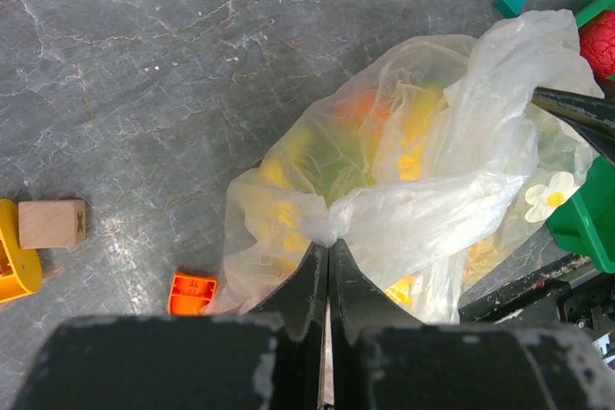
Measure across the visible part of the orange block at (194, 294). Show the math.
True span ≈ 3.2 cm
Edge pixels: (169, 292), (212, 297)
Apparent span = √((212 - 169)² + (297 - 292)²) = 43 px
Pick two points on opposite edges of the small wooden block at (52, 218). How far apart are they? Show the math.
True span ≈ 3.1 cm
Edge pixels: (52, 200), (52, 248)
Apparent span = 248 - 200 = 48 px
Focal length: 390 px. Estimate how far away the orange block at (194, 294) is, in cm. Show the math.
Distance = focal length · true span / apparent span = 390 · 3.2 / 43 = 29.0 cm
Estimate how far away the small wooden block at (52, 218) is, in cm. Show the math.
Distance = focal length · true span / apparent span = 390 · 3.1 / 48 = 25.2 cm
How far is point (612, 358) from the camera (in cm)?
49.1
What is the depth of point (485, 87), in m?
0.167
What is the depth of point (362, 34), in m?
0.350
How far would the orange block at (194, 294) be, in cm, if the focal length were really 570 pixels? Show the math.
Distance = focal length · true span / apparent span = 570 · 3.2 / 43 = 42.4 cm
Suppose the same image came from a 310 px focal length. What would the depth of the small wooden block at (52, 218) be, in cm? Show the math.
Distance = focal length · true span / apparent span = 310 · 3.1 / 48 = 20.0 cm
